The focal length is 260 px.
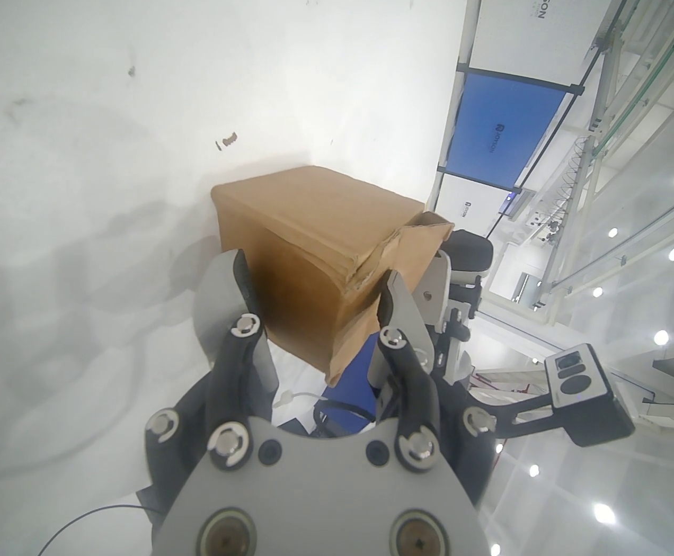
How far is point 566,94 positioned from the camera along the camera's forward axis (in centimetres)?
222.2

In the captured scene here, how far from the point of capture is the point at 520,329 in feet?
20.72

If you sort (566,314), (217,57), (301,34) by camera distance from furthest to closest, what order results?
(566,314), (301,34), (217,57)

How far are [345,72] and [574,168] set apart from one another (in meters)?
6.98

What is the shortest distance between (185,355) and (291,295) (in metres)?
0.09

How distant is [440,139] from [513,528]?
7.78m

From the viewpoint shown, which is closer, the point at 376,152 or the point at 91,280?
the point at 91,280

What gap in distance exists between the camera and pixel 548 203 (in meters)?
5.60

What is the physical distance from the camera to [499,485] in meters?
5.80

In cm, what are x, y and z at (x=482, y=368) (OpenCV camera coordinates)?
(427.2, 265.8, 744.5)

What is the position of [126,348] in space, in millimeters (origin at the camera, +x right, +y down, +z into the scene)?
(-97, 32, 109)

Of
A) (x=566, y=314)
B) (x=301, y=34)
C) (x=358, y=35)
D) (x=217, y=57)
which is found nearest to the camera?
(x=217, y=57)

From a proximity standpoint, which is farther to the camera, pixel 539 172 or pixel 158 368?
pixel 539 172

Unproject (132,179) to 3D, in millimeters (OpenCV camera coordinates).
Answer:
(-73, -35, 84)

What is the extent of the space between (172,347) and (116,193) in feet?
0.28

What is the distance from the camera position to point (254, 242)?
10.5cm

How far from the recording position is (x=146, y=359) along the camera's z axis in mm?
121

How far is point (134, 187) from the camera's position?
0.282 feet

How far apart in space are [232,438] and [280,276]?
0.06 m

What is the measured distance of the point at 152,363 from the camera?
0.414 ft

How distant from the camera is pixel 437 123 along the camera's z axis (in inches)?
16.53

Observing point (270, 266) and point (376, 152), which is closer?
point (270, 266)

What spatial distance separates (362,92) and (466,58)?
3.34 meters
